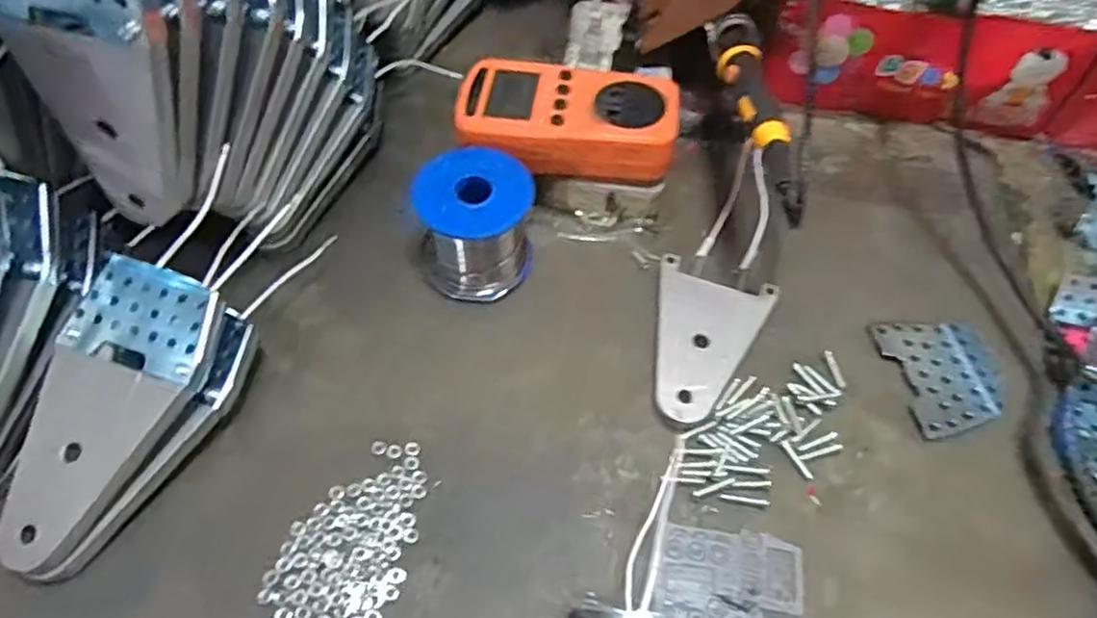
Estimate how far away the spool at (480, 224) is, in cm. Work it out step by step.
Opposite edges: (472, 147), (472, 302)
Real size ≈ 8.9 cm
Size in the image = 302 − 147 = 155 px
Focal length ≈ 670 px
Distance from the camera = focal length × real size / size in the image = 670 × 8.9 / 155 = 38.5 cm
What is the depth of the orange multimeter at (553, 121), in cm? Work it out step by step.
Opposite edges: (453, 108), (678, 135)
Real size ≈ 13.4 cm
Size in the image = √((678 − 453)² + (135 − 108)²) = 227 px
Distance from the camera = focal length × real size / size in the image = 670 × 13.4 / 227 = 39.6 cm
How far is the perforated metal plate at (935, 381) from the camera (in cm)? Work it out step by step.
Opposite edges: (900, 321), (959, 434)
Real size ≈ 7.1 cm
Size in the image = √((959 − 900)² + (434 − 321)²) = 127 px
Distance from the camera = focal length × real size / size in the image = 670 × 7.1 / 127 = 37.5 cm
